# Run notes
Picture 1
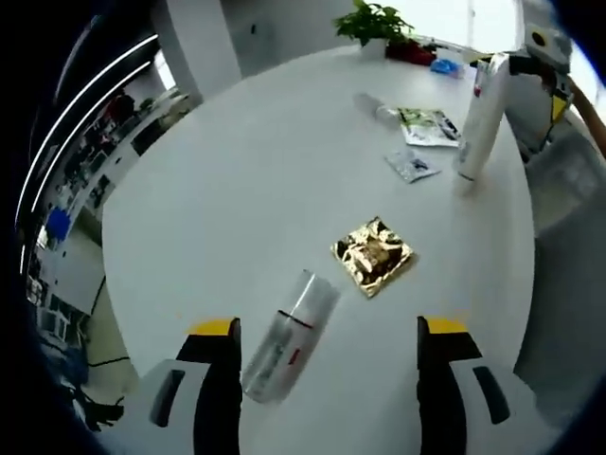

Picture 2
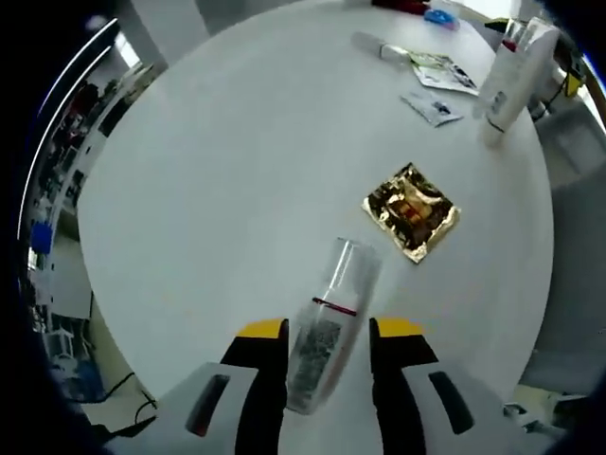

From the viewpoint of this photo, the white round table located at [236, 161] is 7.1 in away.
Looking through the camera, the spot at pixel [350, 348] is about 4.9 in away.
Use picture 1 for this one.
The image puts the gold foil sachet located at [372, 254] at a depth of 7.5 in.
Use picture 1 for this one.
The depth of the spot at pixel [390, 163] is 9.9 in.
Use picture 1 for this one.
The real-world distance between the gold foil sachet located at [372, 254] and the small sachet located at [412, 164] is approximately 5.8 in.
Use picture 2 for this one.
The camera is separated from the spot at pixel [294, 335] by 5.2 in.
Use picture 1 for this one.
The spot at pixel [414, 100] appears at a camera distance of 14.4 in.
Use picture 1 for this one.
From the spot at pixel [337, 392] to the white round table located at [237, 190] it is 11.0 in.
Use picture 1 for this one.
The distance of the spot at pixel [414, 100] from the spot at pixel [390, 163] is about 11.1 in.
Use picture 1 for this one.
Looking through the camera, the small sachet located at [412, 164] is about 9.6 in away.
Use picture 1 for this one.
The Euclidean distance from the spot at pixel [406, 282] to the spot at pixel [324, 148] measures 8.9 in.
